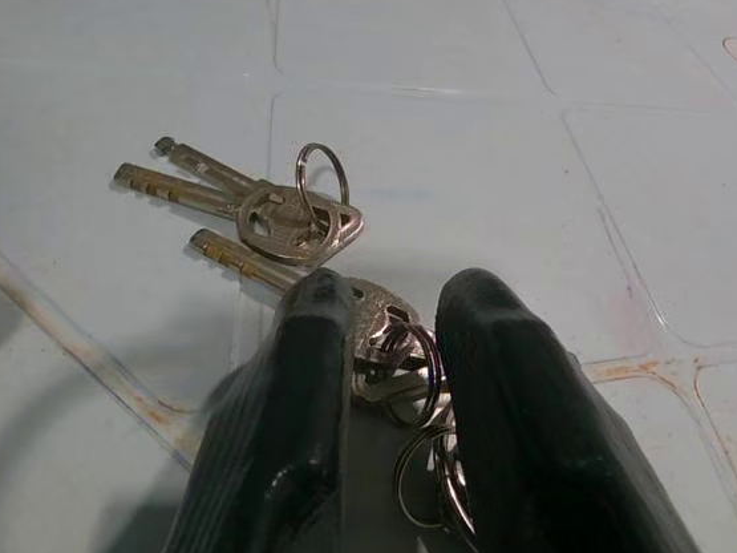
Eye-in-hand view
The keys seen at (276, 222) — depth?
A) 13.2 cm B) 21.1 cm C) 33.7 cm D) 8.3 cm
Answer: A) 13.2 cm
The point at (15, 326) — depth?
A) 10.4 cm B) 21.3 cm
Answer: A) 10.4 cm
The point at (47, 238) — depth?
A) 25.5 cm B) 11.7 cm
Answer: B) 11.7 cm
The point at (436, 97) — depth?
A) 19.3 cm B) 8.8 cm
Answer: A) 19.3 cm
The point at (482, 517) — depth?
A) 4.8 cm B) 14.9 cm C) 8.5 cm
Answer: C) 8.5 cm
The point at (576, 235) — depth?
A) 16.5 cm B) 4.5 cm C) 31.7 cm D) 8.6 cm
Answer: A) 16.5 cm
